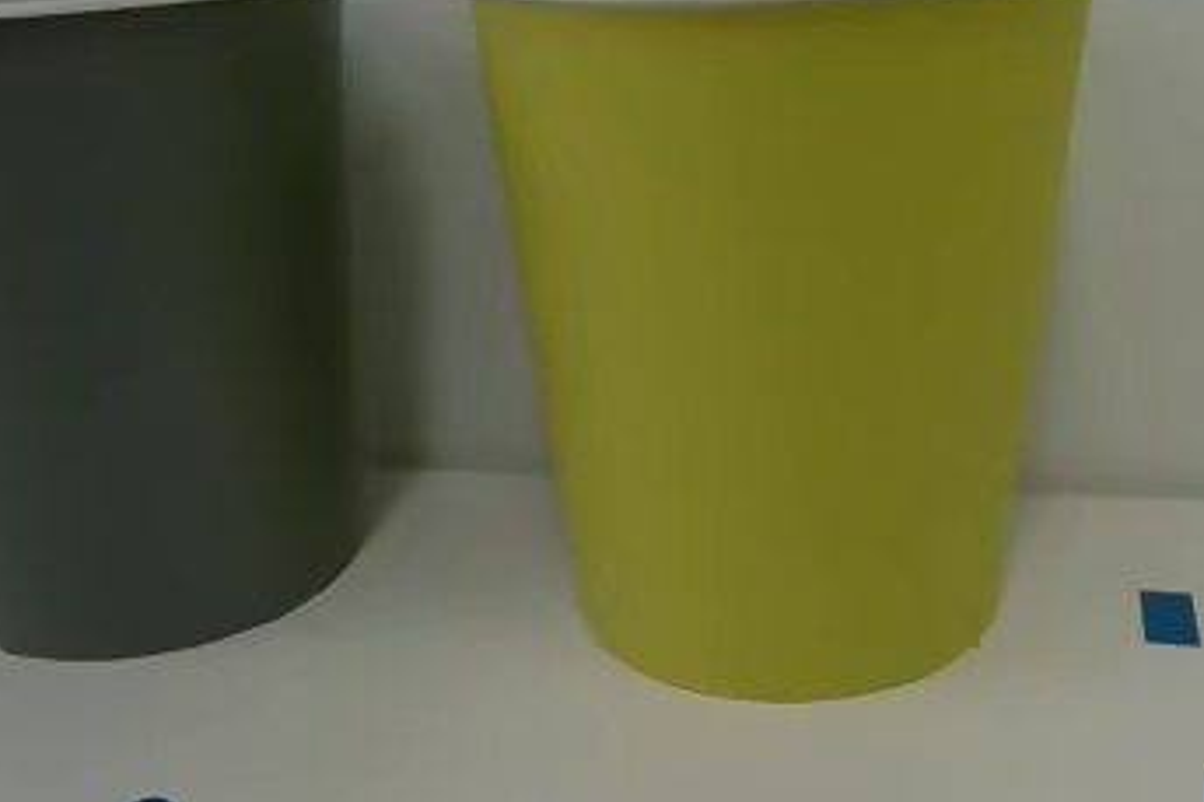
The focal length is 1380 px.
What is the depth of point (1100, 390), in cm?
59.6
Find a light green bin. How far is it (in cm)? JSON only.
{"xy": [789, 323], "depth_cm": 40.4}
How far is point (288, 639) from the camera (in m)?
0.514
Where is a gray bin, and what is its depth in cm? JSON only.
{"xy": [110, 299], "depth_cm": 44.9}
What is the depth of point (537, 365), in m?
0.478
